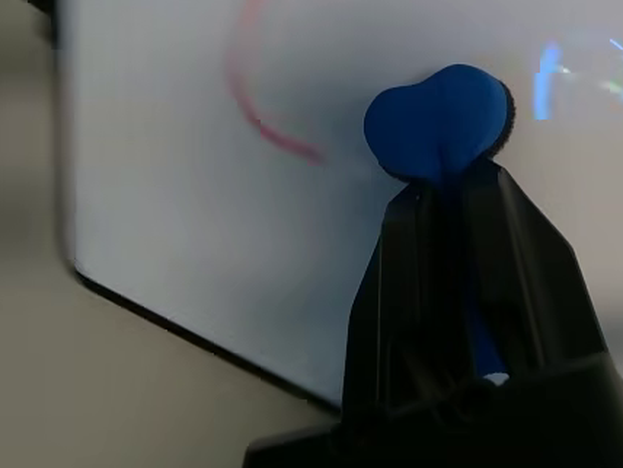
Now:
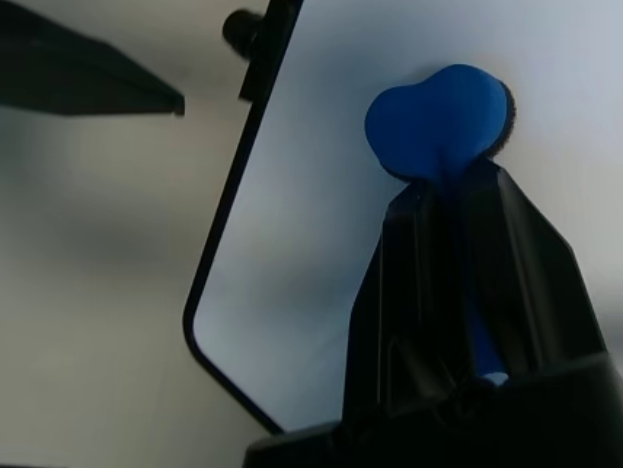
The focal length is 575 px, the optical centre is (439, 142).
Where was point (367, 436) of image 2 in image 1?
on the gripper
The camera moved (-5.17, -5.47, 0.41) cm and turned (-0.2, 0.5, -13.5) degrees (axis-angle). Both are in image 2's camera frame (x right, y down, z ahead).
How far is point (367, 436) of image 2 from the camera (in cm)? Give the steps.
In image 1: it moves with the camera, so can't triangulate
Estimated depth ~ 6.8 cm
